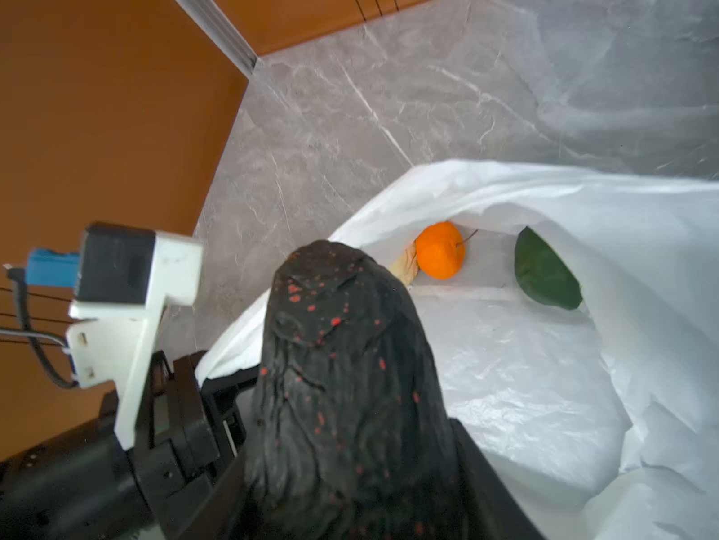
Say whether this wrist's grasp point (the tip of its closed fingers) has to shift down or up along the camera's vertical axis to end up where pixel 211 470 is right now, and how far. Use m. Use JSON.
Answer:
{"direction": "down", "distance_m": 0.041}

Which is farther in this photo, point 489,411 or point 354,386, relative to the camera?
point 489,411

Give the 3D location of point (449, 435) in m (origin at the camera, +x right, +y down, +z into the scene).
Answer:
(0.021, 0.036, 0.072)

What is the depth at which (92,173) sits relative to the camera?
54.5 centimetres

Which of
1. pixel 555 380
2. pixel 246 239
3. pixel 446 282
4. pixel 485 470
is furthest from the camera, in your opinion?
pixel 246 239

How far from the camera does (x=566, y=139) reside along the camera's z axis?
0.348m

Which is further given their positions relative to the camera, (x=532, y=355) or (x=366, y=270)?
(x=532, y=355)

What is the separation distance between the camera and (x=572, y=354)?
29.1cm

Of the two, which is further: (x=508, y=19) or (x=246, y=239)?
(x=246, y=239)

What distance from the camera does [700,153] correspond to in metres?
0.286

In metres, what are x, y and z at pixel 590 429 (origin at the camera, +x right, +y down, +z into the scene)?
(0.206, 0.133, 0.272)

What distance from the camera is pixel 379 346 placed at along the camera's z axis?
0.070m

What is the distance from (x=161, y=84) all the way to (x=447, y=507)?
809 millimetres

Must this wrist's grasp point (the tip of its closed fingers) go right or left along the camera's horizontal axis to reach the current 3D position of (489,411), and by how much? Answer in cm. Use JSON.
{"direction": "right", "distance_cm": 13.2}

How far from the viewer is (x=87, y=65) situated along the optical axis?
0.525 m

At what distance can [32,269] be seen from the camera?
0.435 feet

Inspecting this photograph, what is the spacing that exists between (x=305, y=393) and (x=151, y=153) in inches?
28.64

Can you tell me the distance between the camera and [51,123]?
0.499 metres

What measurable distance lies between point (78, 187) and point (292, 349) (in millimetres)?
683

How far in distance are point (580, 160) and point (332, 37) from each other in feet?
1.768

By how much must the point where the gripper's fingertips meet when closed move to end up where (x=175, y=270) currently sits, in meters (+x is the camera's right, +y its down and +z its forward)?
(-0.088, -0.048, 0.050)

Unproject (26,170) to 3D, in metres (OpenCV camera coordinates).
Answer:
(-0.534, -0.149, 0.484)

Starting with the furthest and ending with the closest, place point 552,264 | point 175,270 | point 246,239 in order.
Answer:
point 246,239
point 552,264
point 175,270

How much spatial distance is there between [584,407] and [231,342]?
308 millimetres

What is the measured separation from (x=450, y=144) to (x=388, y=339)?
409 mm

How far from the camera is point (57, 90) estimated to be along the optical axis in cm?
50.0

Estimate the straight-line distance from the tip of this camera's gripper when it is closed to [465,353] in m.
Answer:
0.270
